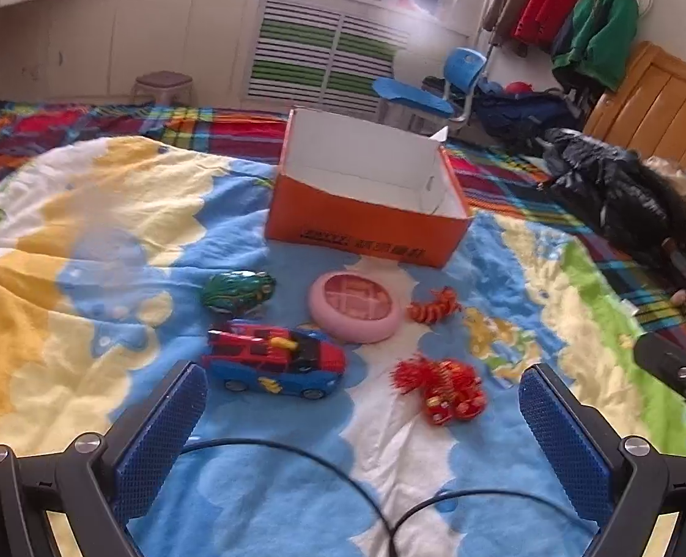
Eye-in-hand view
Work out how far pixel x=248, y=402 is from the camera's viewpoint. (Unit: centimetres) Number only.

27.9

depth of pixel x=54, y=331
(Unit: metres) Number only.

0.254

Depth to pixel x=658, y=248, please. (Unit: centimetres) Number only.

64.3

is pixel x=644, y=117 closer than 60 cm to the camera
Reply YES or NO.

NO.

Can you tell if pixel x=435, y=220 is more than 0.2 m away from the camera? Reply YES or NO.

YES.

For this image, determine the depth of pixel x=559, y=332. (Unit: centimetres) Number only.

42.4

